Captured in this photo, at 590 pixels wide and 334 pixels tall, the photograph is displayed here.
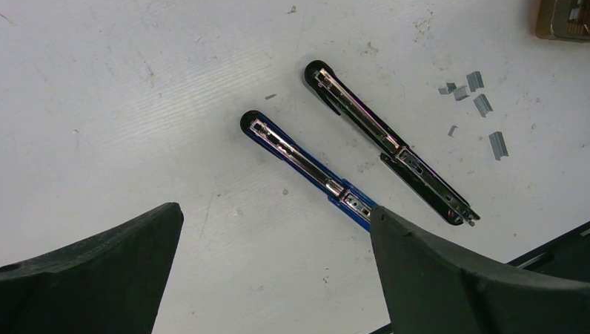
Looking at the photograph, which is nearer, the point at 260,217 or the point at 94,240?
the point at 94,240

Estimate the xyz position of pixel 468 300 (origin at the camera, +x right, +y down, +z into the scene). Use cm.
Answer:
(3.7, 2.9, 6.9)

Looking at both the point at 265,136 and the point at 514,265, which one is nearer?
the point at 265,136

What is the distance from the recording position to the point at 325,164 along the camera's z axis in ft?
1.249

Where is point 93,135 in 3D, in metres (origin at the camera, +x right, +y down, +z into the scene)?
(-0.209, -0.033, 0.324)

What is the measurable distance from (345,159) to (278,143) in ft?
0.299

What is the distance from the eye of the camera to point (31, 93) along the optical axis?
0.306m

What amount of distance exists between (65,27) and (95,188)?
0.525 ft

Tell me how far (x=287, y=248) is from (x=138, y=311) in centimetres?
29.6

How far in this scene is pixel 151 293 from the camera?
115 mm

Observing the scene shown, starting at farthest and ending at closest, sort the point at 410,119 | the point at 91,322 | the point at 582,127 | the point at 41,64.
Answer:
the point at 582,127 > the point at 410,119 > the point at 41,64 > the point at 91,322

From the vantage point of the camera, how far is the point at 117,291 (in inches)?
3.60

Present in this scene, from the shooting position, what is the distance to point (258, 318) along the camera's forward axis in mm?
404

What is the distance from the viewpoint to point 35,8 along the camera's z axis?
294mm

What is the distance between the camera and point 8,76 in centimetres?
29.9

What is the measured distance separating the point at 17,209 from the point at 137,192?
12.2 cm

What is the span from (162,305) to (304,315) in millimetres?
178

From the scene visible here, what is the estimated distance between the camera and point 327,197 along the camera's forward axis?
0.389 metres

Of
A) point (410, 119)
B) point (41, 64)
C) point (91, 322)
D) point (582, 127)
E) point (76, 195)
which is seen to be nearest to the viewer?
point (91, 322)

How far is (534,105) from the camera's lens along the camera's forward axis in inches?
16.61

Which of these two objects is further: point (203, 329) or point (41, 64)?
point (203, 329)

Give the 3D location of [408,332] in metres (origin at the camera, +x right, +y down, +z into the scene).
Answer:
(0.037, 0.053, 0.103)

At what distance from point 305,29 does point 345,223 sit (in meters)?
0.231
